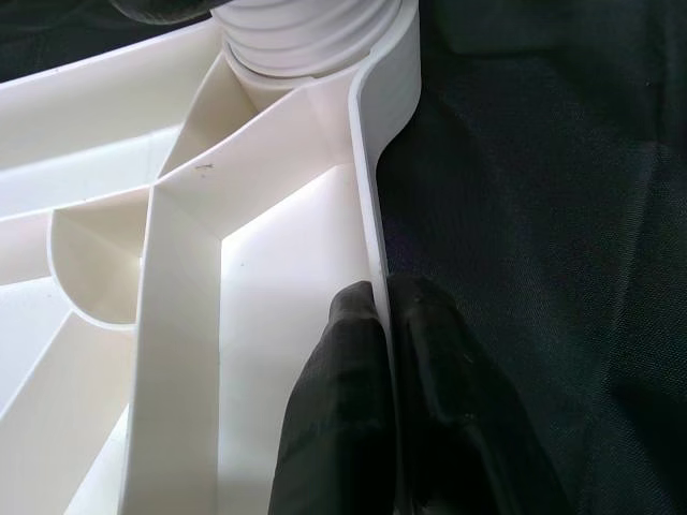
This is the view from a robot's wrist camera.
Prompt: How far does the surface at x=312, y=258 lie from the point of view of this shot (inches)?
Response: It's about 5.5 in away.

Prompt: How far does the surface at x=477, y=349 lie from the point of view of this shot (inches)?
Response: It's about 2.7 in away.

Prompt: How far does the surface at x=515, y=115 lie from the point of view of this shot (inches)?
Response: It's about 5.6 in away.

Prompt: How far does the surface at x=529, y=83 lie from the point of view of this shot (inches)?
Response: It's about 5.7 in away.

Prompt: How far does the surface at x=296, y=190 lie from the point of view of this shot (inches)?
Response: It's about 5.9 in away.

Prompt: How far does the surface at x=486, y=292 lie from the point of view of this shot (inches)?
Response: It's about 4.9 in away.

